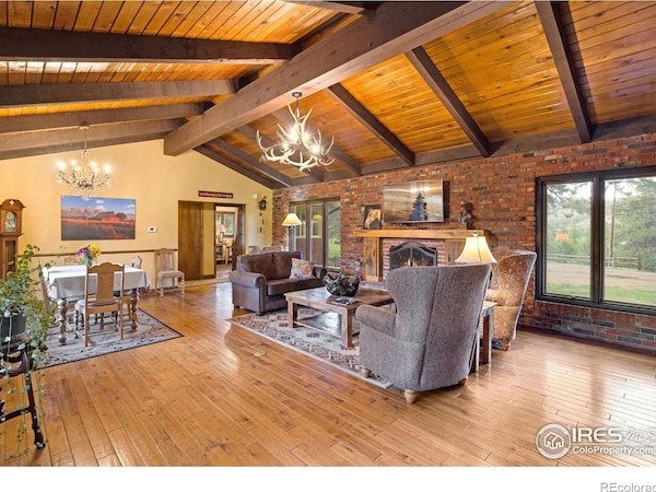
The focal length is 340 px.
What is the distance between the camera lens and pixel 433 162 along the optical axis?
588 cm

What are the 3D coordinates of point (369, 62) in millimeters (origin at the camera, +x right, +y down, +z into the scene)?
(391, -1760, 3312)

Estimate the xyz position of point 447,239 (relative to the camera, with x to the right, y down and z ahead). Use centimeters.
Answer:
(192, -10, 558)

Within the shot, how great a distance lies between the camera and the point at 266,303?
5.18m

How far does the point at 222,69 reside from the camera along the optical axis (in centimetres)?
438

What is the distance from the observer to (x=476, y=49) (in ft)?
11.9

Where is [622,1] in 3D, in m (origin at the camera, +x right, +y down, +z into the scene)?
(2.37, -1.96, 2.82)

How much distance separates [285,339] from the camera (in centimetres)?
405

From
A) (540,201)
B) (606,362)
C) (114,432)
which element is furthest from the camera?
(540,201)

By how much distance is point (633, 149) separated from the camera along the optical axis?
404cm

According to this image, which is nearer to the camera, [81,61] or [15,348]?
[15,348]

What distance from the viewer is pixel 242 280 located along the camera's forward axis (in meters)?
5.35

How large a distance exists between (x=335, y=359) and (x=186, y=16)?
3.36 meters

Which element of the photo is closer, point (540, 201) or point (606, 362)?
point (606, 362)

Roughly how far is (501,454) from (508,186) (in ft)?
13.0

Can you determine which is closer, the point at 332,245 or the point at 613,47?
the point at 613,47

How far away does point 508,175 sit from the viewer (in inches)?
197

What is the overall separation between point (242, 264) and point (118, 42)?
338cm

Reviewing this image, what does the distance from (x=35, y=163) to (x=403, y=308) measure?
7.04 metres

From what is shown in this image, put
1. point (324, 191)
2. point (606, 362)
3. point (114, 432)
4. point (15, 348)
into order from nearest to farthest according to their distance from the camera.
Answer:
point (15, 348)
point (114, 432)
point (606, 362)
point (324, 191)

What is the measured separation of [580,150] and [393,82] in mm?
2501

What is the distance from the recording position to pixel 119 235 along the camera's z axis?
6981mm

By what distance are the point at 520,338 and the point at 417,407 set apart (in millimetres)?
2487
